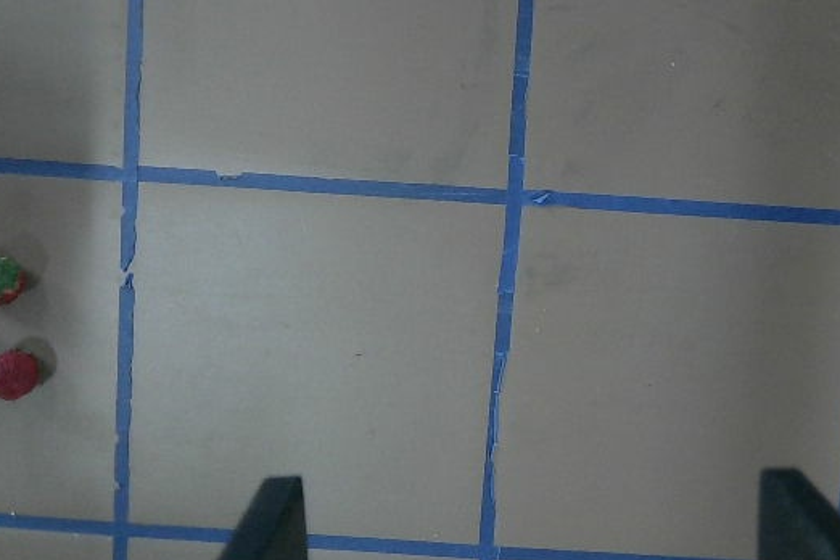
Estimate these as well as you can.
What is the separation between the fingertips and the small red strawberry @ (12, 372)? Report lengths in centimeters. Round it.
43
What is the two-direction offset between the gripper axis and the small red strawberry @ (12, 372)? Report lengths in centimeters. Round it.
left 30; down 7
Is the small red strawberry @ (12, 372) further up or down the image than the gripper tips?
up
